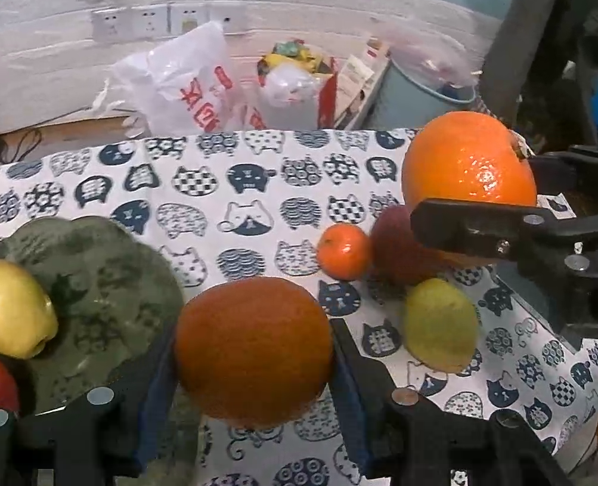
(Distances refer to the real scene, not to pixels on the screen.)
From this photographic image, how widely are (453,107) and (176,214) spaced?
71.0 centimetres

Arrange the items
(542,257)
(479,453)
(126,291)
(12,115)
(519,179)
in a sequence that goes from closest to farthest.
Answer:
(479,453), (542,257), (519,179), (126,291), (12,115)

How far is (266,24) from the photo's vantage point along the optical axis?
729mm

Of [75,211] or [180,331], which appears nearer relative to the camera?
[180,331]

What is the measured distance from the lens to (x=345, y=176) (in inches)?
14.69

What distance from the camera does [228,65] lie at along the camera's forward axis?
0.706m

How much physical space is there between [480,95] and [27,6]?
1034mm

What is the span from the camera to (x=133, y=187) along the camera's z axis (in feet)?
0.944

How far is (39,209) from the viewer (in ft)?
0.886

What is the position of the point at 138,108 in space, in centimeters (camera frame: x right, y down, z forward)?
(-31.4, -27.0, 64.3)

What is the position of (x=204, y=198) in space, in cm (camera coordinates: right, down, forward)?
(-8.3, -4.0, 31.6)

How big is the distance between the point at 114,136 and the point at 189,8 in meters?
0.373

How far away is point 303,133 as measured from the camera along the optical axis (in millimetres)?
374

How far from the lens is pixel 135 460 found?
0.200ft

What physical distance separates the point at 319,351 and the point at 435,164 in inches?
3.14

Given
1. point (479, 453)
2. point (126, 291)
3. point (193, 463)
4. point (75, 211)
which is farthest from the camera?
point (75, 211)

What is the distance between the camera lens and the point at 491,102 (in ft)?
2.361

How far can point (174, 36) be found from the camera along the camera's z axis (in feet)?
2.247

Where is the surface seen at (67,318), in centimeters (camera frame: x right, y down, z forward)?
(-17.3, 6.0, 23.3)

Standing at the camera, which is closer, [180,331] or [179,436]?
[180,331]

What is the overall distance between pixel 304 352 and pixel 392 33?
867 mm

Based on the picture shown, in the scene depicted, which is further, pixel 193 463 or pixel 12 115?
pixel 12 115

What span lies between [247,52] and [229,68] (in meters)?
0.102
